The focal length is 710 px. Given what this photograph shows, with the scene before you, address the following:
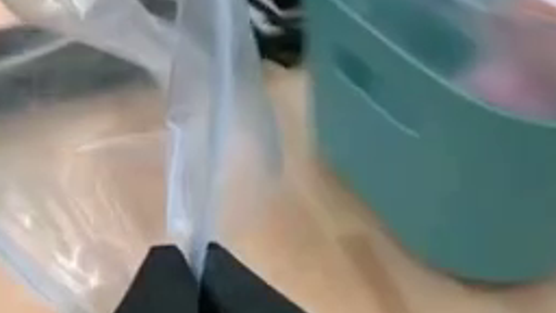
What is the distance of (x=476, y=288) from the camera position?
369 mm

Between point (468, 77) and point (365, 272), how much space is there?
0.388 feet

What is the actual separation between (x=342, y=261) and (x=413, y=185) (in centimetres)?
5.8

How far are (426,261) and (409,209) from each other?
35 mm

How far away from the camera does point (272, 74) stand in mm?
489

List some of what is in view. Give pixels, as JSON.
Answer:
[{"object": "clear plastic bag", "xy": [66, 66]}]

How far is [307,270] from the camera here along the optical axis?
368mm

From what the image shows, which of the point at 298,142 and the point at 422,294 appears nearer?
the point at 422,294

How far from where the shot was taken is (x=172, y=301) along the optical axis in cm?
8.2

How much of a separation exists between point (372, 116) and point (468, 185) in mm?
57

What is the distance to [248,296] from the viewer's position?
8.5cm

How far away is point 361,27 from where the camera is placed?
0.32m

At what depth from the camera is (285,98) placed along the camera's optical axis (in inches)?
18.56

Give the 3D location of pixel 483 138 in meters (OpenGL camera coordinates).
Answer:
(0.076, 0.007, -0.294)

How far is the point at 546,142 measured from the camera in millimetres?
282

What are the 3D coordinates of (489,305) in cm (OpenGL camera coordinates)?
(9.8, -7.1, -36.2)
